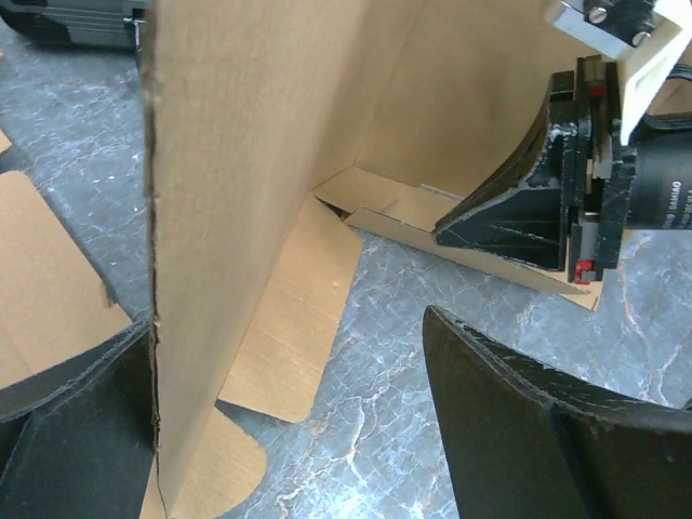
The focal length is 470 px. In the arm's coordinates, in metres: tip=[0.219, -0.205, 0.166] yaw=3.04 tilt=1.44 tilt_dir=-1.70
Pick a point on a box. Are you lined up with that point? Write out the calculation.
Box: pixel (436, 89)
Going straight down, the gripper lands at: (241, 425)
Gap right in the picture ≈ 0.113 m
Gap up in the picture ≈ 0.219 m
Picture right, in the arm's axes = (cos(yaw), sin(yaw)) = (cos(3.04), sin(3.04)) = (-0.995, 0.101)
Picture up, in the arm's axes = (-sin(yaw), cos(yaw)) = (-0.101, -0.995)
Move = gap right · picture right + gap up · picture up = 0.113 · (-0.995, 0.101) + 0.219 · (-0.101, -0.995) = (-0.135, -0.206) m
Goal = tip + move = (0.219, -0.205) + (-0.135, -0.206) = (0.084, -0.411) m
Length of the move = √((-0.135)² + (-0.206)²) = 0.246 m
Lined up (within 0.02 m)? 0.246 ≥ 0.02, so no
